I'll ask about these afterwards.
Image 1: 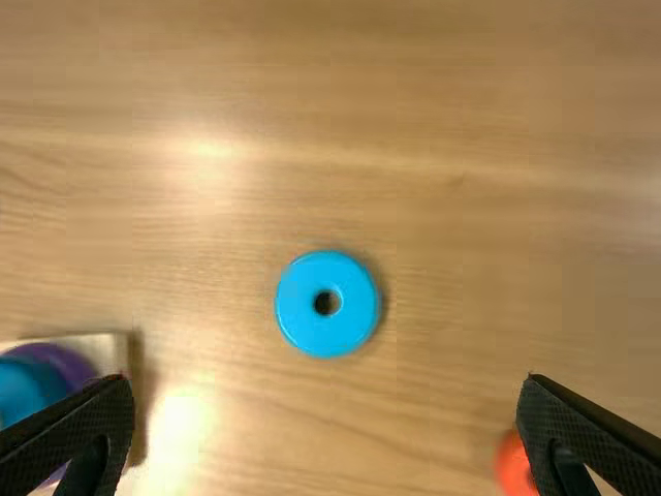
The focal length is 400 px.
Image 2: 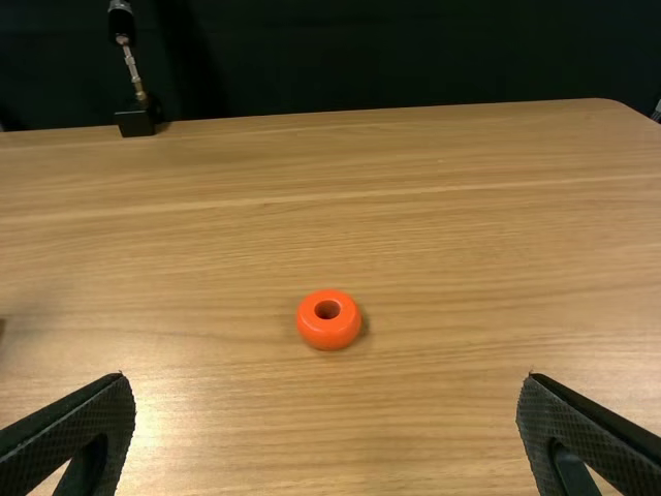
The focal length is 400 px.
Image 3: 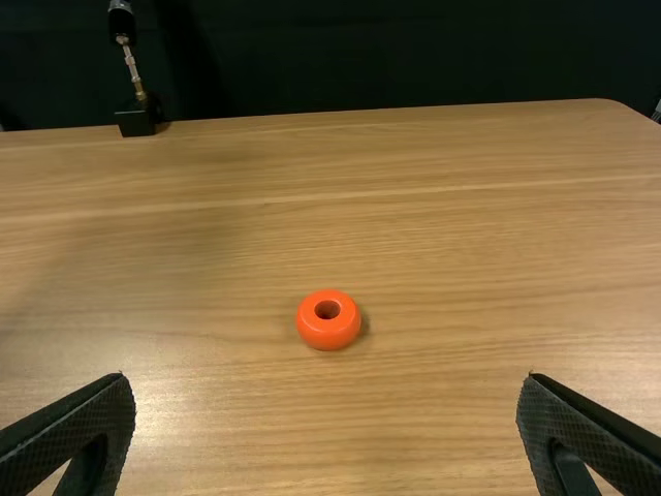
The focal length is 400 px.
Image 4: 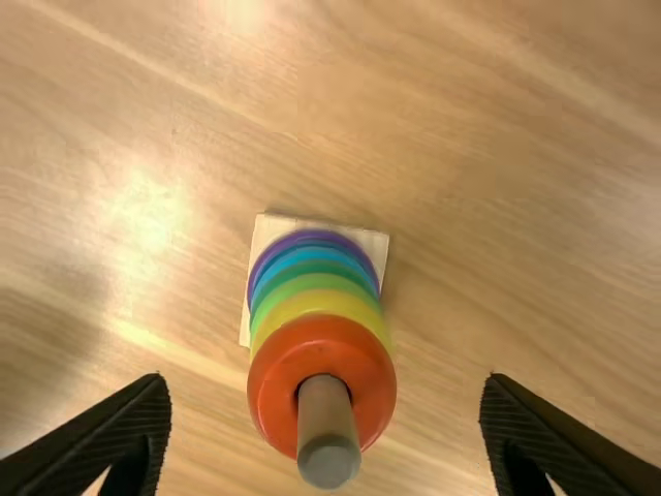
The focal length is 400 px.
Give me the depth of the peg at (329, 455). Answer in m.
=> 0.098 metres
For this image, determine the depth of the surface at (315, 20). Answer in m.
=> 0.245 metres
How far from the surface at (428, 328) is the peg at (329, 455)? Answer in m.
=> 0.192 metres
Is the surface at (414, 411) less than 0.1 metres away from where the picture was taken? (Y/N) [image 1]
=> N
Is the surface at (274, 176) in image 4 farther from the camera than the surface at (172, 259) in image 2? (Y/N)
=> N
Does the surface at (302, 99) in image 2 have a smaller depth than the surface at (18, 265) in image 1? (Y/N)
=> N
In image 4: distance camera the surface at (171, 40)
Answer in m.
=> 0.243 metres
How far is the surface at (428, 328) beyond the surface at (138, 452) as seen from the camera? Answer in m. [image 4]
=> 0.194 metres
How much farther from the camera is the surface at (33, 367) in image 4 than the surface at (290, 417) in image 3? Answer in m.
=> 0.036 metres
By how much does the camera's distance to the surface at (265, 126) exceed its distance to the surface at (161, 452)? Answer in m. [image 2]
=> 0.342 metres
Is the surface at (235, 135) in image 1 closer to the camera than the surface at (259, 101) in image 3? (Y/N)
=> Y
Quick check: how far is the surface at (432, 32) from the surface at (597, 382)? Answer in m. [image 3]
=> 0.579 metres
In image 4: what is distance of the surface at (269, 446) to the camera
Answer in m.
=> 0.284 metres
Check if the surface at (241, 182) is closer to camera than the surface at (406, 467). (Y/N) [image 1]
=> N
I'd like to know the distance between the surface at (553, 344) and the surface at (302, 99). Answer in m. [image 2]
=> 0.577 metres
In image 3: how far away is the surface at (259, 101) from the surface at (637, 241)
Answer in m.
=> 0.585 metres
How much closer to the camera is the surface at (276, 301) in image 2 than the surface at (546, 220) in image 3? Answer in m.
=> 0.066 metres
